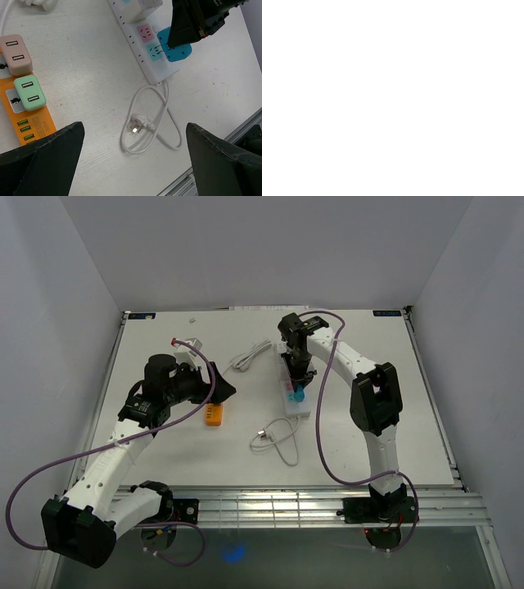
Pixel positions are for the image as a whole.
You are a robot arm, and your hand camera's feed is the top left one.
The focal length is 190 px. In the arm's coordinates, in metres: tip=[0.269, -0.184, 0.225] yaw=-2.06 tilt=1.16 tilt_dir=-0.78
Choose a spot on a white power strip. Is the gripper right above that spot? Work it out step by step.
White power strip: at (140, 55)
Spot straight below the gripper: (72, 134)
Offset right in the picture ≈ 0.117 m
Offset up in the picture ≈ 0.161 m
Picture right, in the arm's axes = (cos(yaw), sin(yaw)) = (cos(-2.06), sin(-2.06)) = (-0.470, -0.883)
Picture up, in the arm's axes = (-sin(yaw), cos(yaw)) = (0.883, -0.470)
Move = offset right * picture right + offset up * picture up = 0.117 * (-0.470, -0.883) + 0.161 * (0.883, -0.470) = (0.087, -0.179) m
Goal = tip + move = (0.269, -0.184) + (0.087, -0.179) = (0.356, -0.363) m
Length of the move = sqrt(0.087^2 + (-0.179)^2) = 0.199 m
Lined up (within 0.02 m)? 0.199 >= 0.02, so no
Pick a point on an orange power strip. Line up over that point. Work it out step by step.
Orange power strip: at (8, 109)
Spot straight below the gripper: (72, 134)
Offset right in the picture ≈ -0.093 m
Offset up in the picture ≈ 0.031 m
Picture right, in the arm's axes = (cos(yaw), sin(yaw)) = (cos(-2.06), sin(-2.06)) = (-0.470, -0.883)
Picture up, in the arm's axes = (-sin(yaw), cos(yaw)) = (0.883, -0.470)
Move = offset right * picture right + offset up * picture up = -0.093 * (-0.470, -0.883) + 0.031 * (0.883, -0.470) = (0.071, 0.068) m
Goal = tip + move = (0.269, -0.184) + (0.071, 0.068) = (0.340, -0.116) m
Length of the move = sqrt(0.071^2 + 0.068^2) = 0.098 m
Lined up already (within 0.02 m)? 0.098 >= 0.02, so no
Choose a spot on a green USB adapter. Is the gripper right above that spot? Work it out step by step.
Green USB adapter: at (30, 91)
Spot straight below the gripper: (72, 134)
Offset right in the picture ≈ -0.072 m
Offset up in the picture ≈ 0.048 m
Picture right, in the arm's axes = (cos(yaw), sin(yaw)) = (cos(-2.06), sin(-2.06)) = (-0.470, -0.883)
Picture up, in the arm's axes = (-sin(yaw), cos(yaw)) = (0.883, -0.470)
Move = offset right * picture right + offset up * picture up = -0.072 * (-0.470, -0.883) + 0.048 * (0.883, -0.470) = (0.076, 0.041) m
Goal = tip + move = (0.269, -0.184) + (0.076, 0.041) = (0.345, -0.143) m
Length of the move = sqrt(0.076^2 + 0.041^2) = 0.086 m
Lined up (within 0.02 m)? 0.086 >= 0.02, so no
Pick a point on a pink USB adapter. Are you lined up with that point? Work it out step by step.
Pink USB adapter: at (15, 53)
Spot straight below the gripper: (72, 134)
Offset right in the picture ≈ -0.091 m
Offset up in the picture ≈ 0.092 m
Picture right, in the arm's axes = (cos(yaw), sin(yaw)) = (cos(-2.06), sin(-2.06)) = (-0.470, -0.883)
Picture up, in the arm's axes = (-sin(yaw), cos(yaw)) = (0.883, -0.470)
Move = offset right * picture right + offset up * picture up = -0.091 * (-0.470, -0.883) + 0.092 * (0.883, -0.470) = (0.124, 0.037) m
Goal = tip + move = (0.269, -0.184) + (0.124, 0.037) = (0.393, -0.147) m
Length of the move = sqrt(0.124^2 + 0.037^2) = 0.129 m
Lined up (within 0.02 m)? 0.129 >= 0.02, so no
